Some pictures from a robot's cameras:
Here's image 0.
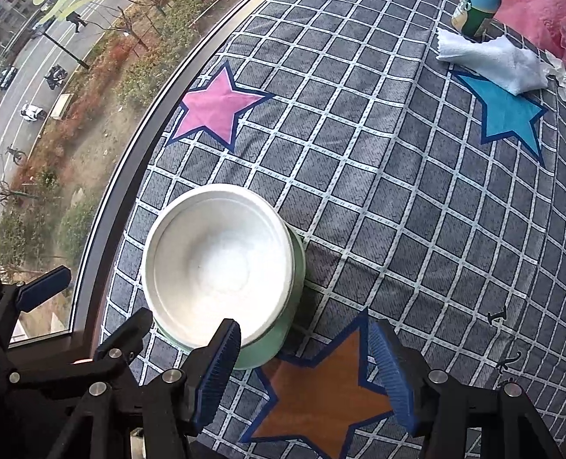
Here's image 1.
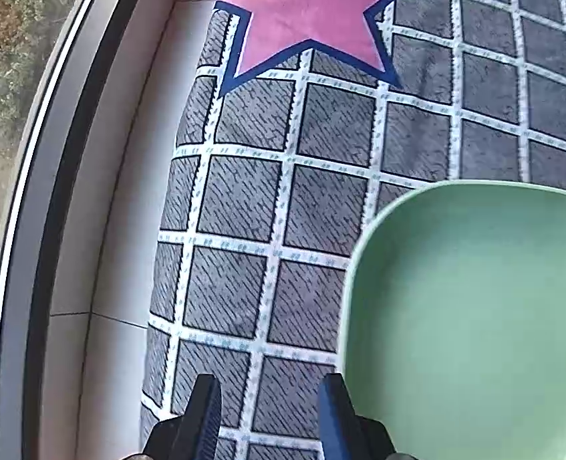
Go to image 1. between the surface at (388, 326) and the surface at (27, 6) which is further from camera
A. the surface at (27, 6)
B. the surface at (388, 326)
A.
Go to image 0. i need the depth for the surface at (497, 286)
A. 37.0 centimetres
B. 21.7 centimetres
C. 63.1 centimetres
B.
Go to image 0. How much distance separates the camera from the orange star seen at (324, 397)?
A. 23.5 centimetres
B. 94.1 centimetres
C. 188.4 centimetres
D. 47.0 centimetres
A.
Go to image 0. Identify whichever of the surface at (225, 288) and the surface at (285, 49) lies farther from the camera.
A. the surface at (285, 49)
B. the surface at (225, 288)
A.
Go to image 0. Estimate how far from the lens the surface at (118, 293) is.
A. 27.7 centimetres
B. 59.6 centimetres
A.
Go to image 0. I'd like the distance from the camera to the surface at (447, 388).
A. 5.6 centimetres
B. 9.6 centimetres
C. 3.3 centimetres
A.
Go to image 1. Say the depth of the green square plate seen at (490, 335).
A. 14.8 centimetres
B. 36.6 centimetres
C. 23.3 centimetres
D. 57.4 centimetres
A.
